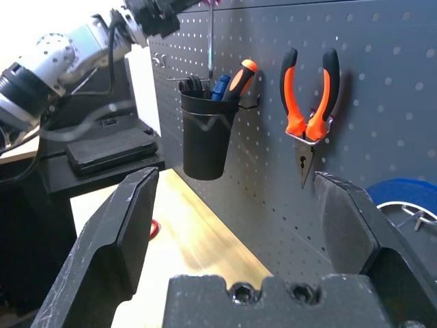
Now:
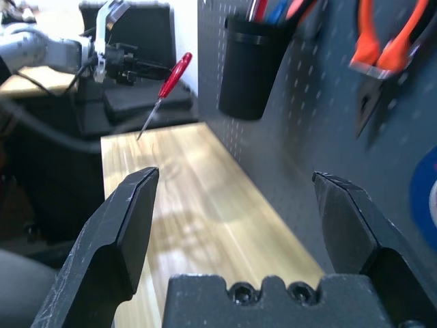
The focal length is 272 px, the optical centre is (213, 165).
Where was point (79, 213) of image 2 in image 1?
[53, 275]
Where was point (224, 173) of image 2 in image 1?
[196, 219]
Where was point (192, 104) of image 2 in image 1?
[158, 148]
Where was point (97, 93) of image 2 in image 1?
[60, 147]
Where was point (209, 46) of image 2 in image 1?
[167, 101]
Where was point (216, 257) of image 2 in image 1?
hidden
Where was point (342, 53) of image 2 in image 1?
[280, 118]
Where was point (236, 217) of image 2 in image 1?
[213, 262]
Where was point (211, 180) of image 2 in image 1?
[185, 227]
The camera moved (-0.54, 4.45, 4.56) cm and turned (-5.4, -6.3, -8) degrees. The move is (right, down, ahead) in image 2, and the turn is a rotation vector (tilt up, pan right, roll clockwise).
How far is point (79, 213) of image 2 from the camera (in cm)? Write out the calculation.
Match in image 1: (53, 275)
Lens distortion: small
Without the rotation = (53, 275) rotated by (5.4, 6.3, 8) degrees = (84, 222)
Parallax in y = 222 - 213 = 9 px, too small to triangulate
Estimated depth ≈ 104.3 cm
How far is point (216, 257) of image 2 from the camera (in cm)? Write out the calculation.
Match in image 1: hidden, so can't triangulate
Estimated depth ≈ 40.0 cm
